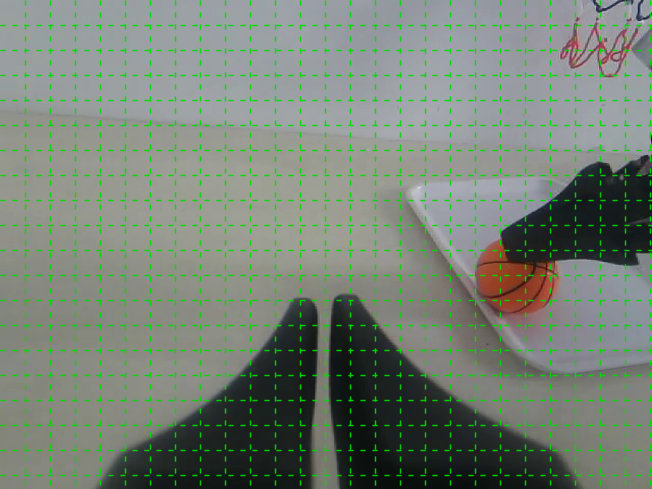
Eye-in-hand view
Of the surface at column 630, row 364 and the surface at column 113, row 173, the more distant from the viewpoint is the surface at column 113, row 173.
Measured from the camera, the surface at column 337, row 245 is 479mm away.
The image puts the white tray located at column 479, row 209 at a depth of 552mm.
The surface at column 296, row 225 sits 502mm from the camera.
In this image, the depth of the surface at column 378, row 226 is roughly 513mm.
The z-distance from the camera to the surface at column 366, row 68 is 644mm.
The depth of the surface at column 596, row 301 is 438mm.
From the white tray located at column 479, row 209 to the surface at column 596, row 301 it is 155mm.
